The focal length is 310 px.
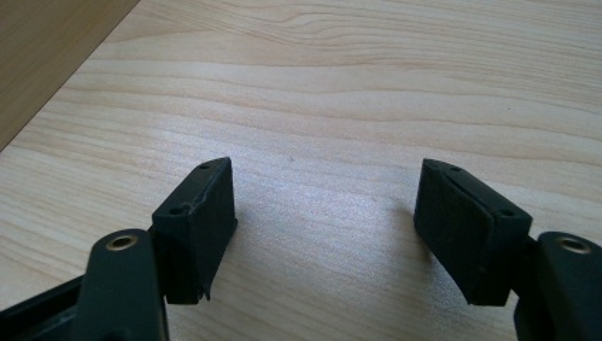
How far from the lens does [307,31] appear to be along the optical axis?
153mm

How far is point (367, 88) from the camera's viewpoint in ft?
0.44

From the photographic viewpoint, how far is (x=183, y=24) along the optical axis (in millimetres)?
156

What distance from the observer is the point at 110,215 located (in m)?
0.11

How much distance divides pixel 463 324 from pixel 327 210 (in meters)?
0.05

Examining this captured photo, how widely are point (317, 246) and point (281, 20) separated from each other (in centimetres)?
11.7

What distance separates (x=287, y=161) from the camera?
0.384 feet

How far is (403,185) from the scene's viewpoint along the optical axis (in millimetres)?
112

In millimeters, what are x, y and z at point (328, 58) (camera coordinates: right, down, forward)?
(13, -52, 144)

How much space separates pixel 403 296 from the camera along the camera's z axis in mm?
94

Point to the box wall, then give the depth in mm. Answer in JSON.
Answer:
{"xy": [43, 49], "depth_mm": 124}

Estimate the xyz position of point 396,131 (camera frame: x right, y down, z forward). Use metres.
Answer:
(0.039, -0.016, 0.124)

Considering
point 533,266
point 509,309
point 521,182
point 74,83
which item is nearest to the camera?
point 533,266

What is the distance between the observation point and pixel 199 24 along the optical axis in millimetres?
156

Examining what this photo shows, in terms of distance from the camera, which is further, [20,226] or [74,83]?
[74,83]

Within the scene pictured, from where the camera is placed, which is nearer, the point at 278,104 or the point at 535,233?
the point at 535,233

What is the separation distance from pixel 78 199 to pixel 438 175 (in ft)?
0.39

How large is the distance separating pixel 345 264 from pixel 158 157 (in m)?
0.08
